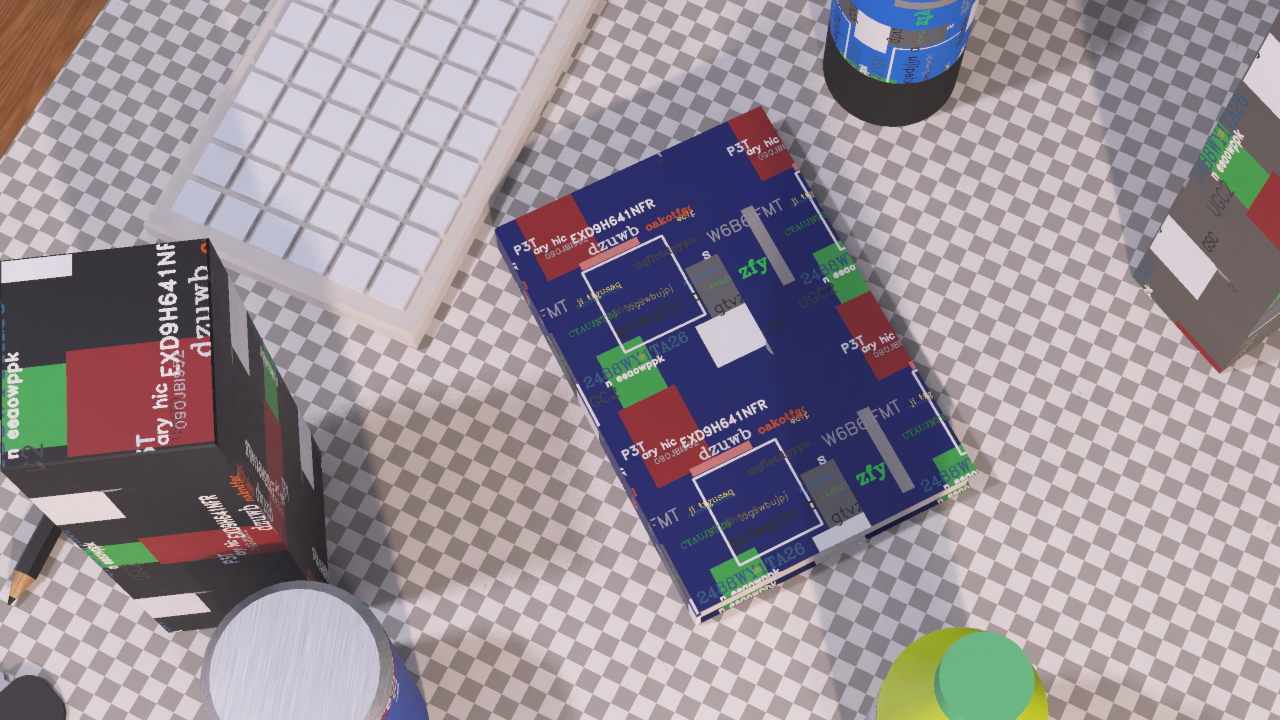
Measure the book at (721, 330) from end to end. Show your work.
Actual span ≈ 18.7 cm
Opposite edges: (634, 164), (838, 553)
Apparent span = sqrt((838 - 634)^2 + (553 - 164)^2) = 439 px
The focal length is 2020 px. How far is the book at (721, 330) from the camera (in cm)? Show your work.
Distance from the camera = focal length * actual span / apparent span = 2020 * 18.7 / 439 = 86.0 cm
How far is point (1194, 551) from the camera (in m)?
0.822
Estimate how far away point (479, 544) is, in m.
0.827
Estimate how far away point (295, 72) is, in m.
0.889
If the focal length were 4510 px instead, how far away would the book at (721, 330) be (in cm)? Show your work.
Distance from the camera = focal length * actual span / apparent span = 4510 * 18.7 / 439 = 192.1 cm
